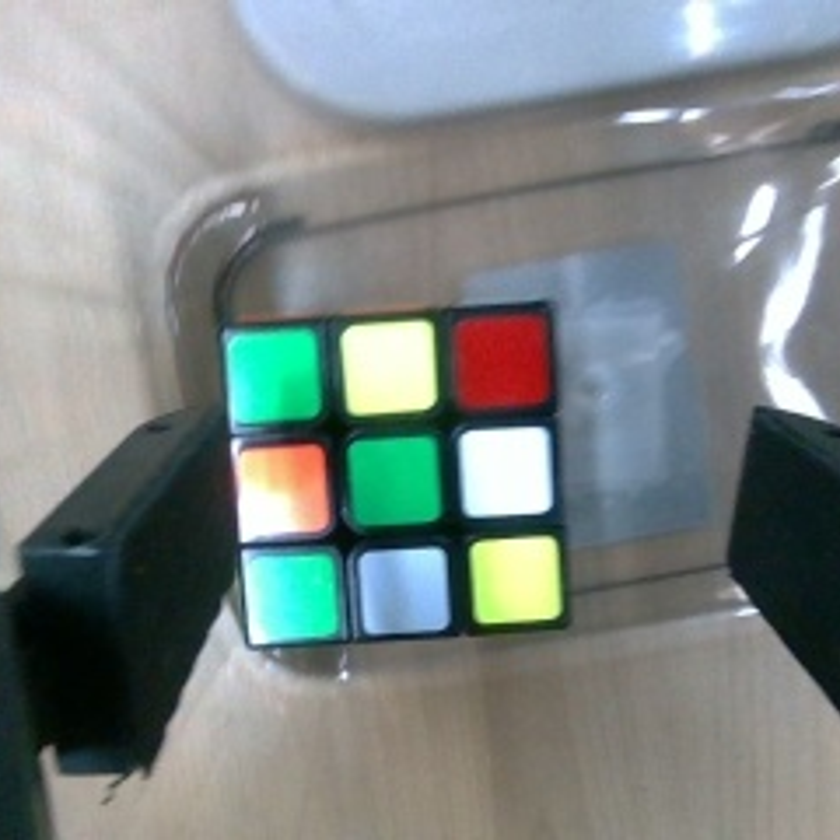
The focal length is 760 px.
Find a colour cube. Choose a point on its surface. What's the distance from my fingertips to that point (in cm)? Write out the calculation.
Where the fingertips would meet: at (468, 464), depth ~ 11.2 cm
Colour cube: at (390, 407), depth ~ 12.6 cm
Ahead = object depth - fingertip depth = 12.6 - 11.2 = 1.4 cm
Right of the fingertips ~ -1.2 cm
Down from the fingertips ~ -0.8 cm
Distance = sqrt(ahead**2 + right**2 + down**2) = sqrt(1.4**2 + (-1.2)**2 + (-0.8)**2) = 2.0 cm
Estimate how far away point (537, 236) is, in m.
0.18
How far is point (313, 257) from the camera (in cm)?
18.1
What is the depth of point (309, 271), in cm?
18.1
